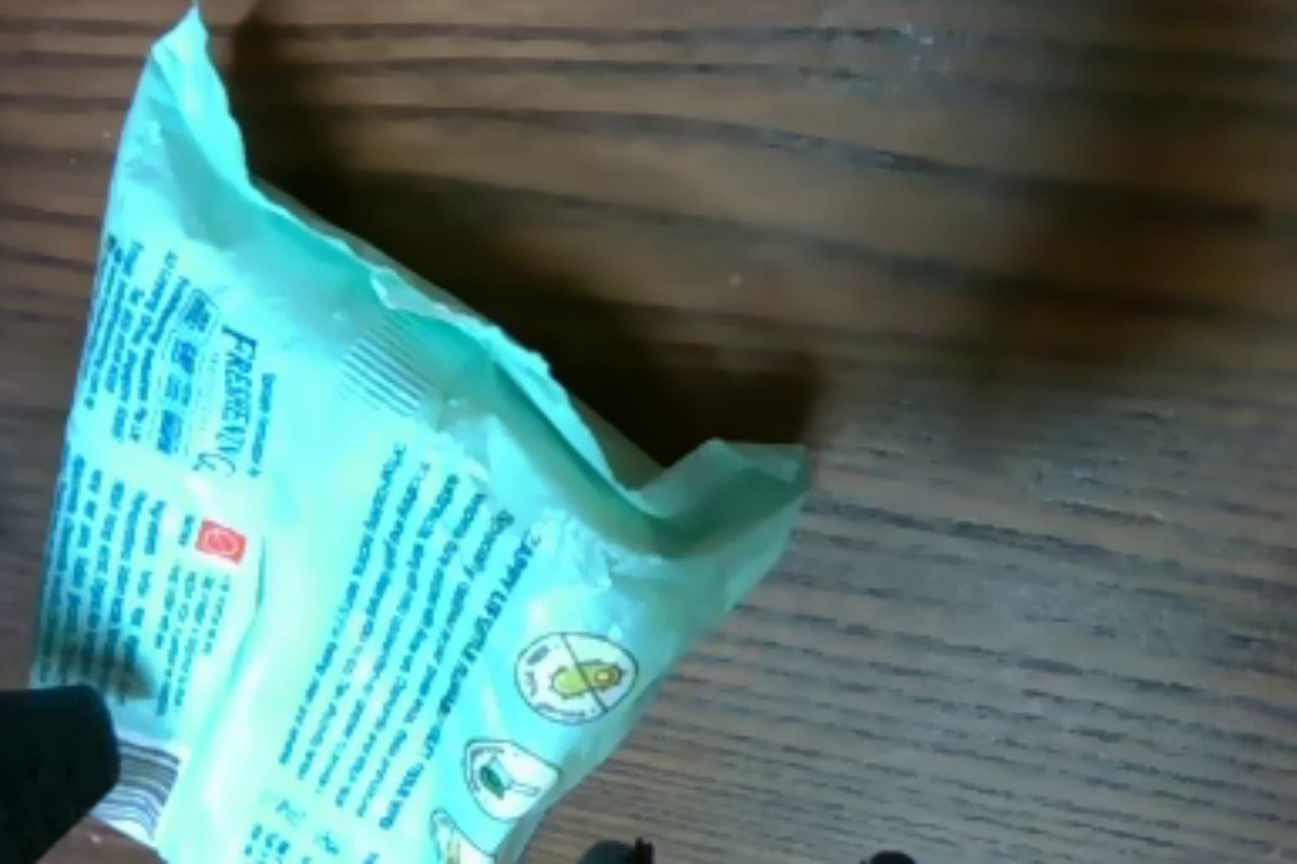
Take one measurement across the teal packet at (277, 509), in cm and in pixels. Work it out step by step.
Actual span: about 7.0 cm
Edges: (80, 365), (610, 751)
Span in pixels = sqrt((610 - 80)^2 + (751 - 365)^2) = 656 px
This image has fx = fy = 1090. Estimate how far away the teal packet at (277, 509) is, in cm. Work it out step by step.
Depth = focal length * actual span / span in pixels = 1090 * 7.0 / 656 = 11.6 cm
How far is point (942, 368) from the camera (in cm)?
11.4
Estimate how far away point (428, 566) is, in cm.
11.1
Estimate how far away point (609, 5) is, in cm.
10.5
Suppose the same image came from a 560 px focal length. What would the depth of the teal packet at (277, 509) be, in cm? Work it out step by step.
Depth = focal length * actual span / span in pixels = 560 * 7.0 / 656 = 6.0 cm
